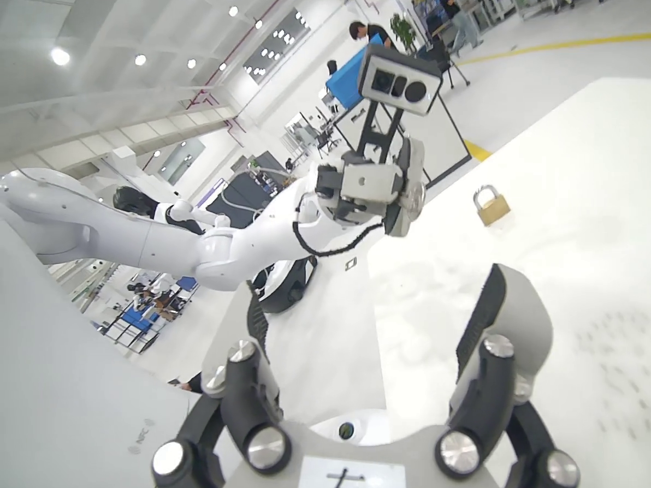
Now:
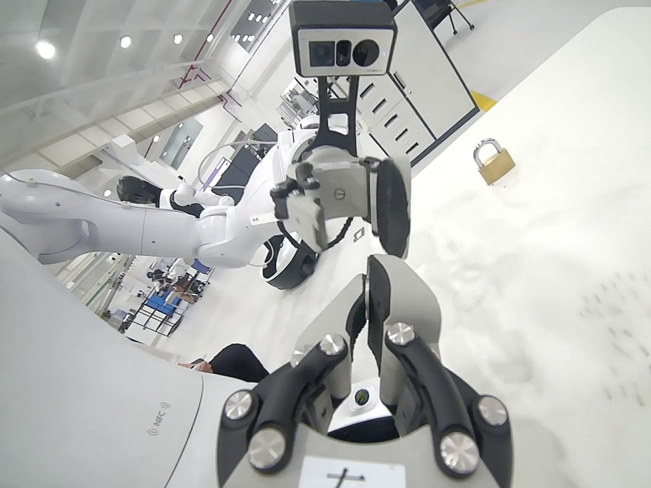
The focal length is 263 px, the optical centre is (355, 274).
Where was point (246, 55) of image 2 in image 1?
[256, 86]
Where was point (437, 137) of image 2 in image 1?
[431, 179]
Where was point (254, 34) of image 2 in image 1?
[265, 68]
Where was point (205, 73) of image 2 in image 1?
[213, 98]
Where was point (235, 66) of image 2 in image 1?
[243, 96]
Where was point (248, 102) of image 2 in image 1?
[252, 129]
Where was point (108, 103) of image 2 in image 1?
[114, 114]
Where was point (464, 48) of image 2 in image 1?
[460, 101]
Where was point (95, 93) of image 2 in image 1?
[103, 103]
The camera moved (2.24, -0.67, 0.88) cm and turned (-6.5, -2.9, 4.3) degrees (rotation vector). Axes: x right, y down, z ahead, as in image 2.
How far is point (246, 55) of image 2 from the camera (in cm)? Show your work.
In image 1: (256, 86)
Lens distortion: too large to triangulate
Depth by eye ~ 502.1 cm
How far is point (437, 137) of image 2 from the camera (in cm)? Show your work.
In image 1: (431, 179)
Lens distortion: small
With the camera's turn undone = (431, 179) rotated by (6.5, 2.9, -4.3) degrees = (441, 135)
Shift in x = 441 - 437 = 4 px, too small to triangulate
Depth by eye ~ 190.4 cm
